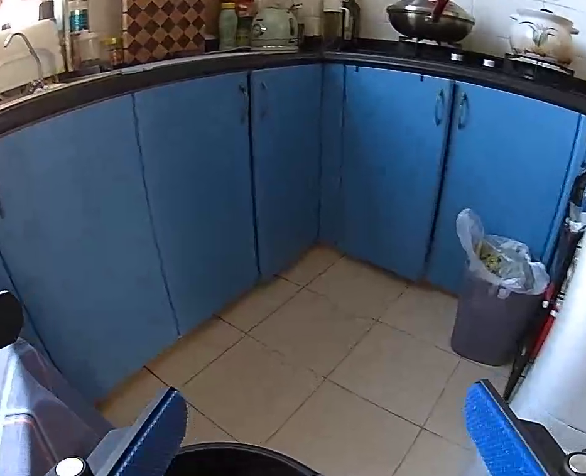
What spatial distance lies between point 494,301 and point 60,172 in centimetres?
105.7

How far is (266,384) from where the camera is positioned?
0.98 meters

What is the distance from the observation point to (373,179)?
1.28 meters

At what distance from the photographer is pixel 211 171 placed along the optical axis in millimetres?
1006

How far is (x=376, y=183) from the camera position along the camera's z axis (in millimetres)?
1284

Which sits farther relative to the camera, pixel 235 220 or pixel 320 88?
pixel 320 88

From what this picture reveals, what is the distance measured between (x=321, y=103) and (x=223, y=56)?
0.47 m

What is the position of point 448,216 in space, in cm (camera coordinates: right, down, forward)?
(49.2, -7.5, 116.3)

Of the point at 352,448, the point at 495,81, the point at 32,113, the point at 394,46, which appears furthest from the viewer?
the point at 394,46

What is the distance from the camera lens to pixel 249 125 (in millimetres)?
1056

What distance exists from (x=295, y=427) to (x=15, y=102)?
967mm

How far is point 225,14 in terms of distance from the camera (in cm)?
137.2

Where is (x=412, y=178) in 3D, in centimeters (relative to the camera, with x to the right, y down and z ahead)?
(38.1, -19.6, 119.0)

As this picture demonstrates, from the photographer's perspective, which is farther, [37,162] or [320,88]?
[320,88]

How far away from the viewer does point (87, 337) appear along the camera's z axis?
2.676 feet

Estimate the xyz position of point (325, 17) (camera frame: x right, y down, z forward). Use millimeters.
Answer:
(116, -941, 1449)

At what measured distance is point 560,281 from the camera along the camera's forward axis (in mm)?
581

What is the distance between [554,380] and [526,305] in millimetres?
478

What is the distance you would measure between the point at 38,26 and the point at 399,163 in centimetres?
122.8

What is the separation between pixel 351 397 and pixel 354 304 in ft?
1.29

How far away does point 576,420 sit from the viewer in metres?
0.41

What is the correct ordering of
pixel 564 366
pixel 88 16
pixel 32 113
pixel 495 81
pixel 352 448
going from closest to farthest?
pixel 564 366 < pixel 32 113 < pixel 352 448 < pixel 495 81 < pixel 88 16

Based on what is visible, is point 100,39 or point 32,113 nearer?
point 32,113
